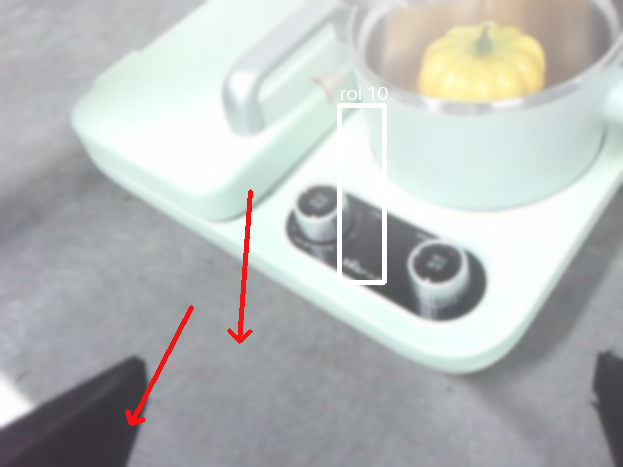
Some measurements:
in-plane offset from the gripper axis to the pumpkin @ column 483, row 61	Right by 7.0 centimetres; up by 3.3 centimetres.
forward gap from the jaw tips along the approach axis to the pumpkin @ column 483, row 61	28.3 centimetres.
